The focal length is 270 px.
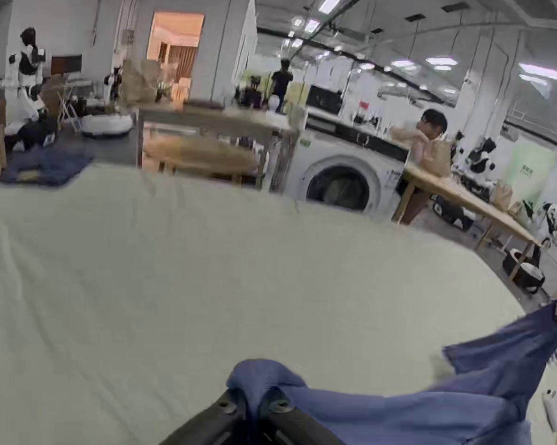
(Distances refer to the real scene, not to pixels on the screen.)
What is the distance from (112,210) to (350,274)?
1.866 feet

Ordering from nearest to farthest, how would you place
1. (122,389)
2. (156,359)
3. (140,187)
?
(122,389) < (156,359) < (140,187)

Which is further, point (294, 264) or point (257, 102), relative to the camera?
point (257, 102)

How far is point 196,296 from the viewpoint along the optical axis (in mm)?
398

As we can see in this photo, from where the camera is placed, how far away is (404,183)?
4.743 feet

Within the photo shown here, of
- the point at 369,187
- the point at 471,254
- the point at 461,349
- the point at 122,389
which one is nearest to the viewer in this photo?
the point at 122,389

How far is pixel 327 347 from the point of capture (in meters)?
0.382

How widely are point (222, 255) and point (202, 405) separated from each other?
0.997 feet

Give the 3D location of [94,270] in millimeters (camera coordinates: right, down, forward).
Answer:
(-306, 70, 371)

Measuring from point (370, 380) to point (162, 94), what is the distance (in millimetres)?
1641

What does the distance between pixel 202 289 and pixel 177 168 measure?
3.615ft

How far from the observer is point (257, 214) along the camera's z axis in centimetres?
72.5

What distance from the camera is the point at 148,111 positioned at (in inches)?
49.20

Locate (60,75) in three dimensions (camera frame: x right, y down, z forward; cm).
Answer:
(-345.9, -270.8, 309.0)

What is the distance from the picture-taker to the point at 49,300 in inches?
11.29

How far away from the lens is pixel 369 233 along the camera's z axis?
33.05 inches

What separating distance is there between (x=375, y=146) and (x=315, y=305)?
1.051 meters

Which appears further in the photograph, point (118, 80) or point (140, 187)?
point (118, 80)

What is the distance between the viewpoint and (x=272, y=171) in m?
1.497

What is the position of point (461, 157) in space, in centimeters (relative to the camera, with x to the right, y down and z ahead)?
(336.2, -132.1, 420.0)

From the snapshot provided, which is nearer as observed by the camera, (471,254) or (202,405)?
(202,405)

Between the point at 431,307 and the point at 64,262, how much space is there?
0.790 m

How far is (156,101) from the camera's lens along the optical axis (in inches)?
49.78
